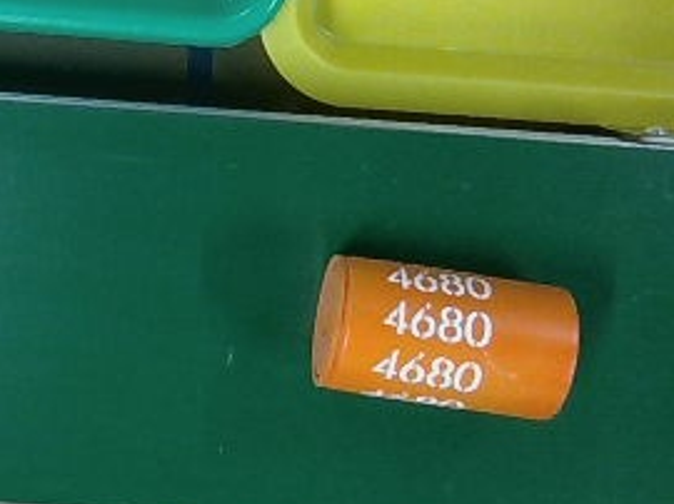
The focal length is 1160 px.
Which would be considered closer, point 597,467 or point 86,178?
point 86,178

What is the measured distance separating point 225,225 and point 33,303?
0.074 m

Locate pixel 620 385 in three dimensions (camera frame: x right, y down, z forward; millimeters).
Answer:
(101, 48, 441)

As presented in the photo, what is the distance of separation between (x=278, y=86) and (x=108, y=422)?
0.151 m

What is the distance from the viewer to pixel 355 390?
40.7 cm

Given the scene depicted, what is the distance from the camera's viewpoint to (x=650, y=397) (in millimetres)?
443

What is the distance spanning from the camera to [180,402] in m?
0.420

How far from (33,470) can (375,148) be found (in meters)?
0.171

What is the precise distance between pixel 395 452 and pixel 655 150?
14.1cm

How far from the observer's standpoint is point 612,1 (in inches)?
18.84

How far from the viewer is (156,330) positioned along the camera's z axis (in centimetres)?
41.4

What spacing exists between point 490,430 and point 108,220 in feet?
0.524

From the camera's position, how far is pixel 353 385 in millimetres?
403

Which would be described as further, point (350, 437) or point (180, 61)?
point (180, 61)

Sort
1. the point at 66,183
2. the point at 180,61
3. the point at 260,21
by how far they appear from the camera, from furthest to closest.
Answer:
the point at 180,61
the point at 260,21
the point at 66,183

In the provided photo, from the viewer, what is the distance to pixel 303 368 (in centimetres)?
42.5

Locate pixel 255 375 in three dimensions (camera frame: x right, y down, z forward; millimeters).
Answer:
(-29, 45, 423)

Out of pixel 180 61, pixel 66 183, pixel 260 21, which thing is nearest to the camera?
pixel 66 183

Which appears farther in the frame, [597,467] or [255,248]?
[597,467]

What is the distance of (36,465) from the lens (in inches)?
16.43

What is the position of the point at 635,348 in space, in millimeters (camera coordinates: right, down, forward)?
(106, 35, 439)

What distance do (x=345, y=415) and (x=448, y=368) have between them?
0.050m

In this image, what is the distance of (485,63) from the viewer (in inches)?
18.43
